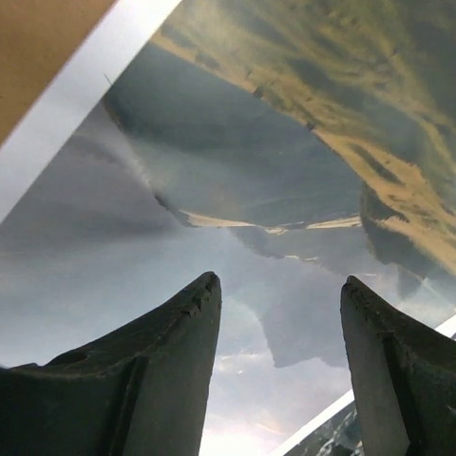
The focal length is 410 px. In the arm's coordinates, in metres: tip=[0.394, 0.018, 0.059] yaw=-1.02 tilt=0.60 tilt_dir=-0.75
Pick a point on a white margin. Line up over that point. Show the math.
White margin: at (86, 90)
Going straight down, the gripper lands at: (231, 226)
Error right in the image ≈ -0.039 m
Error up in the image ≈ 0.067 m
Image right, in the arm's axes = (cos(yaw), sin(yaw)) = (cos(-1.02), sin(-1.02)) = (0.523, -0.852)
Image up, in the arm's axes = (-sin(yaw), cos(yaw)) = (0.852, 0.523)
Move = error right · image right + error up · image up = -0.039 · (0.523, -0.852) + 0.067 · (0.852, 0.523) = (0.037, 0.068) m
New position = tip + move = (0.394, 0.018) + (0.037, 0.068) = (0.431, 0.086) m
Distance to move = √(0.037² + 0.068²) = 0.077 m
Lined up to begin with (within 0.02 m)? 0.077 ≥ 0.02, so no
